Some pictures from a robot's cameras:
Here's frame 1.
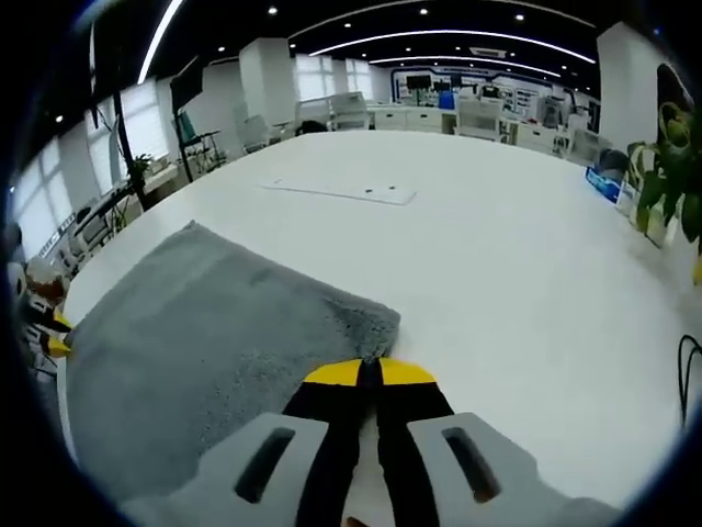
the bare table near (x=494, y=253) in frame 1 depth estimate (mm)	191
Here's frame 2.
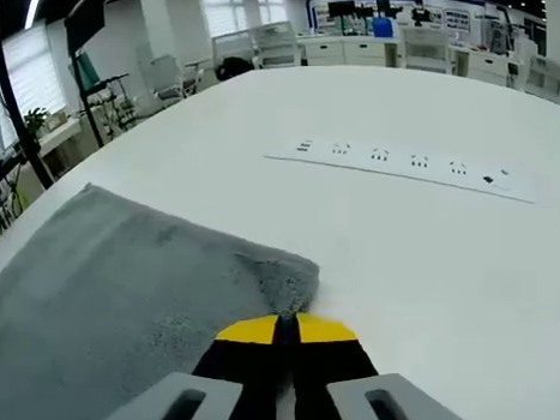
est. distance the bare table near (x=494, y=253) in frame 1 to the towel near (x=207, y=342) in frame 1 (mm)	250
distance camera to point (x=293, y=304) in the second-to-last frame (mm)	160
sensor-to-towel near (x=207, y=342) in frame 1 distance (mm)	134
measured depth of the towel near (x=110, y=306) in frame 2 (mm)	137
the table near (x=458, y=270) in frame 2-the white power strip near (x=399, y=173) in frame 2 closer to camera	table
